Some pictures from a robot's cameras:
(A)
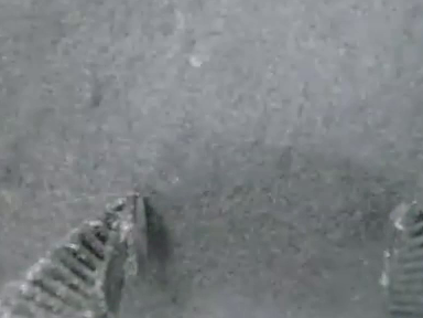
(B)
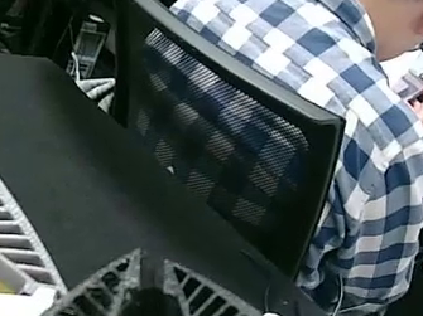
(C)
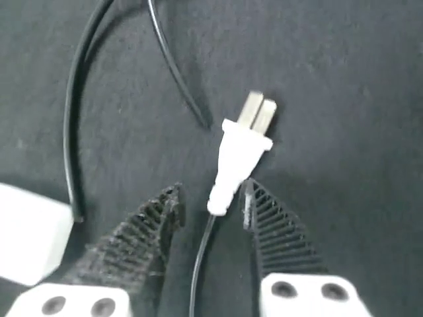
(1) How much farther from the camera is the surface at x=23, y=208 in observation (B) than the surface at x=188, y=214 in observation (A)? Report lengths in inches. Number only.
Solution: 12.6
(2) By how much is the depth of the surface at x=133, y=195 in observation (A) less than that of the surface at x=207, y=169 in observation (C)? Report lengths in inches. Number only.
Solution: 0.9
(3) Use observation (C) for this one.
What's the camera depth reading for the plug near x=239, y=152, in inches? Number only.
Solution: 5.3
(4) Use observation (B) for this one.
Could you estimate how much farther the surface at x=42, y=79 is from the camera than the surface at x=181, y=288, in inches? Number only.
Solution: 20.2
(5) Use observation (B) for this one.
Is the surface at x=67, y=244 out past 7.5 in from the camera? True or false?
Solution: True.
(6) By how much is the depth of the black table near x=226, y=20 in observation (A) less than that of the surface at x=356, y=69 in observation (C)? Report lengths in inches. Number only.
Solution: 1.0
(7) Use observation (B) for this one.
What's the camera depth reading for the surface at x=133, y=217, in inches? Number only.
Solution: 19.6
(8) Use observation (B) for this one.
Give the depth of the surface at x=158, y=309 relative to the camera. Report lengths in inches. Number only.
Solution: 4.5
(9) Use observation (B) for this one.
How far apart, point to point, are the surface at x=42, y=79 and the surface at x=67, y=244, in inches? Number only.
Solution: 10.2
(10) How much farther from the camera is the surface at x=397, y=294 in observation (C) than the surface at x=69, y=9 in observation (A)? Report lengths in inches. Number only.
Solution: 1.1
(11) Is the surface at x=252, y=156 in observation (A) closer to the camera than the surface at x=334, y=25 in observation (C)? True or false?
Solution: True.
